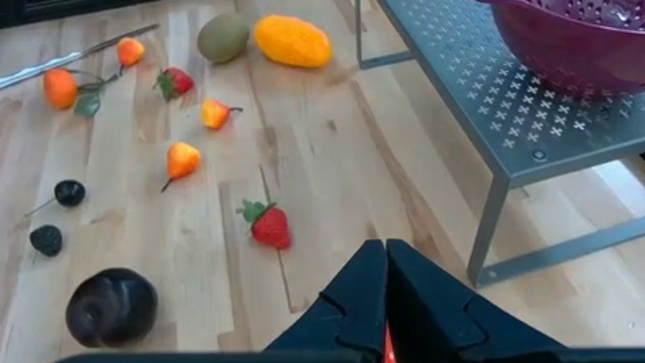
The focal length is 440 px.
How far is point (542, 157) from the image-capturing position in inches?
9.69

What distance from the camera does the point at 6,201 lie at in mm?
454

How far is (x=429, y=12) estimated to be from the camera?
0.357m

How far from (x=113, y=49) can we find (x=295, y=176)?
1.190ft

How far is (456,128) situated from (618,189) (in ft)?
0.529

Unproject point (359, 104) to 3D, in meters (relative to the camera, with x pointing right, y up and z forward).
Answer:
(0.042, 0.087, 0.501)

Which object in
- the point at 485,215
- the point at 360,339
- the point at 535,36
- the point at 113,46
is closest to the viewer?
the point at 360,339

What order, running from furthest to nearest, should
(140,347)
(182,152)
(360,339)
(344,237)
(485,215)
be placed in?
(182,152) → (344,237) → (140,347) → (485,215) → (360,339)

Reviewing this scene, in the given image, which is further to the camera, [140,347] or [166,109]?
[166,109]

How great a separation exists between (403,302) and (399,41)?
53.4cm

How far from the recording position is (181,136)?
19.37 inches

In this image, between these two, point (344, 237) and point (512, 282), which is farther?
point (344, 237)

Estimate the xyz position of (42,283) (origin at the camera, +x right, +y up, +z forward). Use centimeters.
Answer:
(-23.7, -8.7, 38.6)

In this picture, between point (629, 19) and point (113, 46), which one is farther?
point (113, 46)

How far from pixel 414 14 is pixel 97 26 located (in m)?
0.519

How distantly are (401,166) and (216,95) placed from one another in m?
0.242

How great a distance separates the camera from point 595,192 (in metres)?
0.390

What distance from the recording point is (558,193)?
39.3cm

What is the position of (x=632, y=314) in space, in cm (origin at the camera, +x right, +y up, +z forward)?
(23.3, -10.0, 31.4)

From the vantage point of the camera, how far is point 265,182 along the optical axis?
1.434ft

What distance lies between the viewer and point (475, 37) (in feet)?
1.079

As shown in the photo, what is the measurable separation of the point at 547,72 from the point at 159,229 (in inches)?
13.39

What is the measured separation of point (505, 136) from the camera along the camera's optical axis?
0.260m
